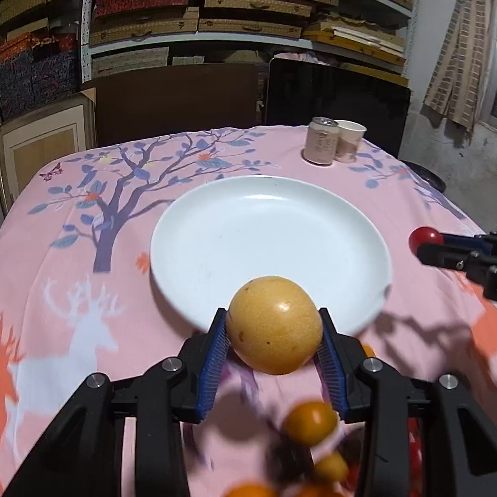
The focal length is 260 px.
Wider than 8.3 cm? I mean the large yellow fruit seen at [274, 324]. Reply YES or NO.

NO

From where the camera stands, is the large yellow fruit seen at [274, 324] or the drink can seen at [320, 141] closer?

the large yellow fruit

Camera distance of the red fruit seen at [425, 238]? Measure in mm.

180 mm

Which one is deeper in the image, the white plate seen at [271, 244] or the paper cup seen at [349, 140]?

the paper cup

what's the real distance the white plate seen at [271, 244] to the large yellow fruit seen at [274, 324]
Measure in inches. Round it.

8 in

